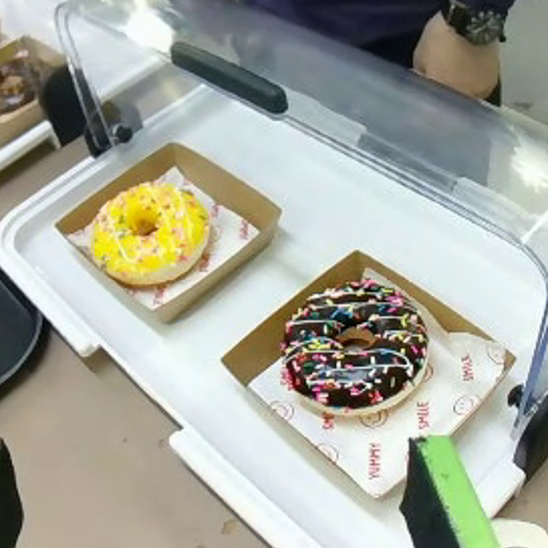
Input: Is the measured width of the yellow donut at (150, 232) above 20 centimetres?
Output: Nope.
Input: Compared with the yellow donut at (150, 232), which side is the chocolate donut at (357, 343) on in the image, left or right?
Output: right
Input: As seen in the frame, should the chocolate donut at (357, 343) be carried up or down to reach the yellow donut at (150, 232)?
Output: up
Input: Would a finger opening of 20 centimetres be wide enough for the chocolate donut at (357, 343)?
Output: Yep.
